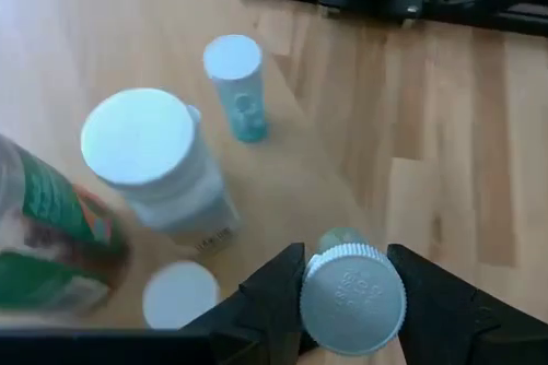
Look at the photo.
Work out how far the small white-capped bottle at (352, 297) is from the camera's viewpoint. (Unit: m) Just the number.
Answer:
0.084
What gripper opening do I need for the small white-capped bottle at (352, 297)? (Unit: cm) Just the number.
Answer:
2.6
